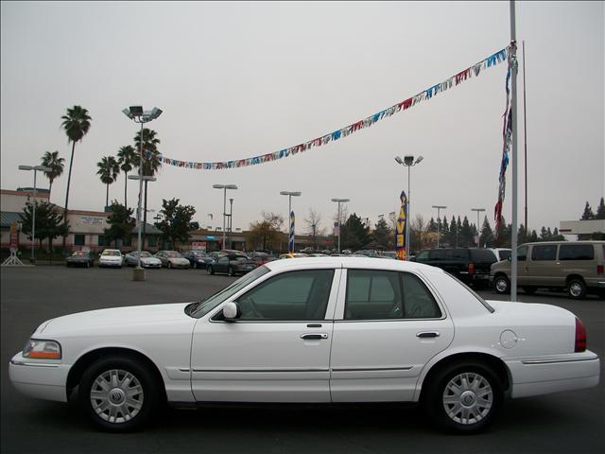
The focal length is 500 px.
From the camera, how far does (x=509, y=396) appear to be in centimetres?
458

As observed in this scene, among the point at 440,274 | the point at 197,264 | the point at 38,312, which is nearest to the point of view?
the point at 440,274

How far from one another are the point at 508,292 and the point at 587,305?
4580 mm

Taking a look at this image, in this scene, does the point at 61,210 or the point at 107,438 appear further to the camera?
the point at 61,210

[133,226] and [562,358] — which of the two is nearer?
[562,358]

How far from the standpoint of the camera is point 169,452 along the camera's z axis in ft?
13.0

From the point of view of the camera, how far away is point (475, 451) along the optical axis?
13.4 feet

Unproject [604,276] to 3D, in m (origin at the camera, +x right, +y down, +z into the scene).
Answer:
(9.87, 1.62, 16.39)

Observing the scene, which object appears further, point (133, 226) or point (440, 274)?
point (133, 226)

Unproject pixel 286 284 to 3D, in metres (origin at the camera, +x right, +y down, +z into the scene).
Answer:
(-0.15, 0.54, 4.73)

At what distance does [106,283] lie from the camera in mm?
21844

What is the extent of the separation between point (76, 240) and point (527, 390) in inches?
2550

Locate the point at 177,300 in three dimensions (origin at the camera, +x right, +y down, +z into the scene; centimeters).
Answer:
(-374, 219, 1497)

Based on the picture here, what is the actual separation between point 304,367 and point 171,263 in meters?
38.7

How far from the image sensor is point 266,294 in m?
4.65

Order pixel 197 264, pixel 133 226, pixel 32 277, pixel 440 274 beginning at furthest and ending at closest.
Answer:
1. pixel 133 226
2. pixel 197 264
3. pixel 32 277
4. pixel 440 274

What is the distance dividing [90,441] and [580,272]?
55.4ft

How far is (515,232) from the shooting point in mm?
10453

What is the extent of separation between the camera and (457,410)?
14.6 feet

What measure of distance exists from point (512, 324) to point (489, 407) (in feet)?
2.51

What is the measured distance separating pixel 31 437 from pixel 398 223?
23.6 m

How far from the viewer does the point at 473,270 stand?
21.0 meters

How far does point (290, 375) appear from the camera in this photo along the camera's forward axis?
432 cm
